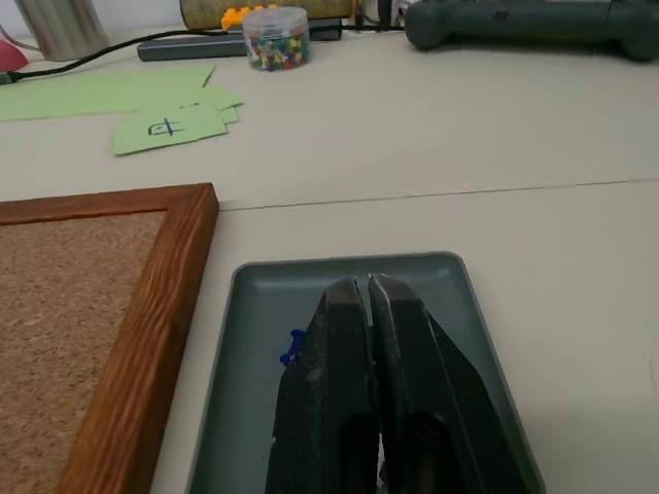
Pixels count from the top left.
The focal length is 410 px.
The photo places the spot at (246, 376) at a depth of 13.8 cm.
Out of the spot at (63, 35) and the spot at (254, 302), closest to the camera is the spot at (254, 302).
Between the spot at (174, 230) and the spot at (74, 31), the greater distance from the camera belongs to the spot at (74, 31).
The camera is separated from the spot at (63, 467) by 11.0 cm.
The distance separating the spot at (74, 31) and the spot at (254, 302) is roughly 44.4 cm.
A string stretched from the spot at (246, 376) to the spot at (241, 116) would measure 22.2 cm.
Seen from the camera, the spot at (241, 116) lies at a depth of 30.5 cm.
